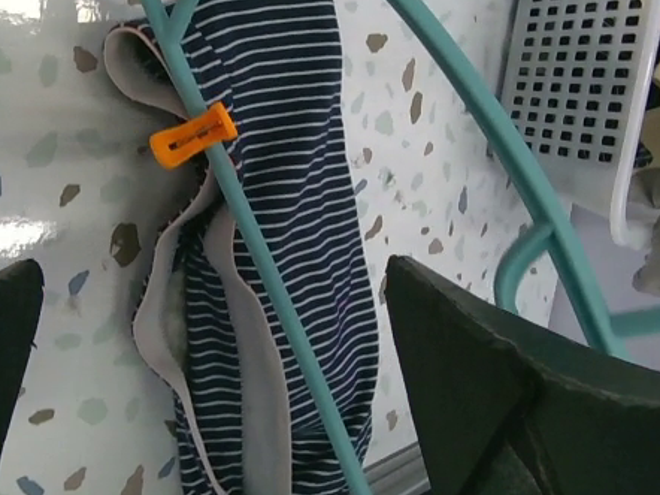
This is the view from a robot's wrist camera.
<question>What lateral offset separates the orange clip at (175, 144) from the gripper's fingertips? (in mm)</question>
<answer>15 millimetres left</answer>
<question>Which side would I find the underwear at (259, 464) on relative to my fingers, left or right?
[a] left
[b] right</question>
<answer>[b] right</answer>
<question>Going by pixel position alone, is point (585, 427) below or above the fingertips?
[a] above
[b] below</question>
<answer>[b] below</answer>
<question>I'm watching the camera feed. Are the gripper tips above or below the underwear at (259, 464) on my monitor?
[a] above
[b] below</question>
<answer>[a] above</answer>
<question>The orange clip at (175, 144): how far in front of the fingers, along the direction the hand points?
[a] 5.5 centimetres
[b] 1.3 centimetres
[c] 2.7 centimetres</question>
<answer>[a] 5.5 centimetres</answer>
